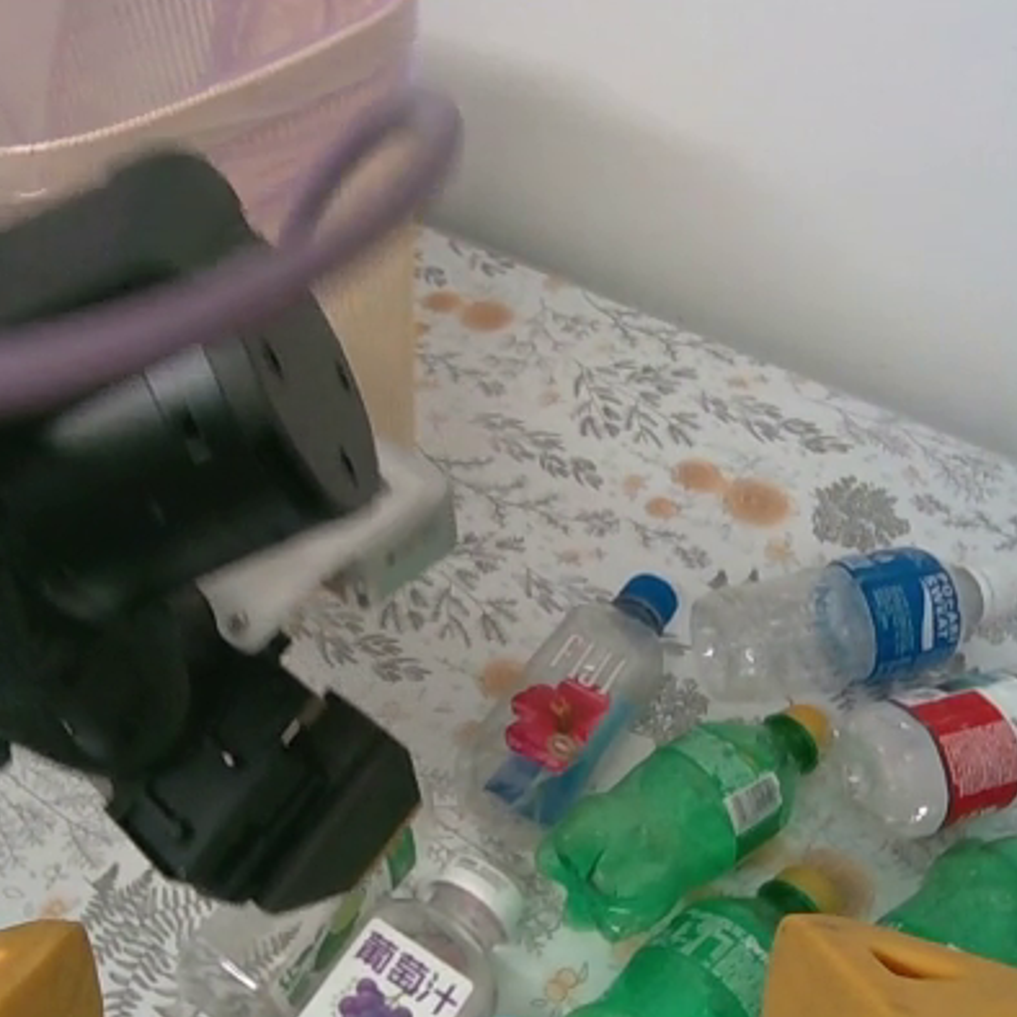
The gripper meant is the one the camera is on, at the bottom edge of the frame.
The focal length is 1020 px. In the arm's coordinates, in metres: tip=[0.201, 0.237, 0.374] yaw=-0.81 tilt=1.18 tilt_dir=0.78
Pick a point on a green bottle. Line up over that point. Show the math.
Green bottle: at (638, 845)
Spot straight below the gripper: below the image
Error right in the image ≈ 0.068 m
Error up in the image ≈ 0.167 m
Image right, in the arm's axes = (cos(yaw), sin(yaw)) = (cos(-0.81), sin(-0.81)) = (0.689, -0.724)
Image up, in the arm's axes = (-sin(yaw), cos(yaw)) = (0.724, 0.689)
Move = error right × image right + error up × image up = 0.068 × (0.689, -0.724) + 0.167 × (0.724, 0.689) = (0.168, 0.066) m
New position = tip + move = (0.201, 0.237) + (0.168, 0.066) = (0.369, 0.303) m
Length of the move = √(0.168² + 0.066²) = 0.180 m
Lined up already (within 0.02 m)? 0.180 ≥ 0.02, so no
